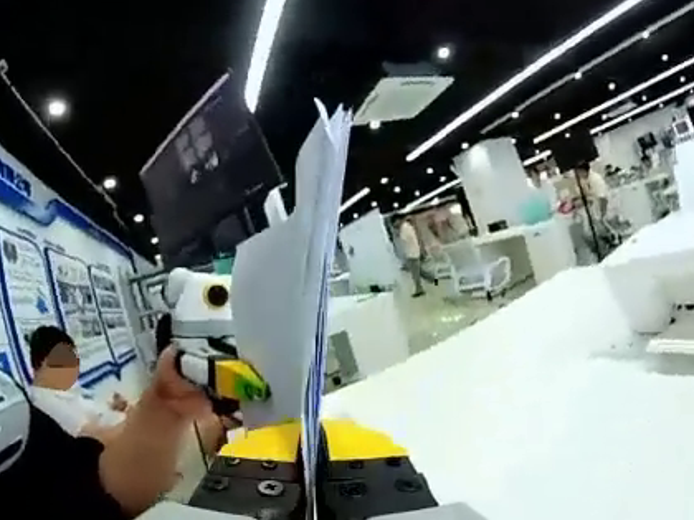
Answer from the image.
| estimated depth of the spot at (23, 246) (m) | 1.62 |
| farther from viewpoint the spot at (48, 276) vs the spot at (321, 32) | spot at (321, 32) |
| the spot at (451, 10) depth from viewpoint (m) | 2.44 |
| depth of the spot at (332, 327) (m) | 2.17 |
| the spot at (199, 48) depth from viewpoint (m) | 2.12 |
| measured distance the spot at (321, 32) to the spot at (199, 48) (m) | 1.00 |
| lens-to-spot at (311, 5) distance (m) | 2.09 |
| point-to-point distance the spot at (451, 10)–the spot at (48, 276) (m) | 4.05 |
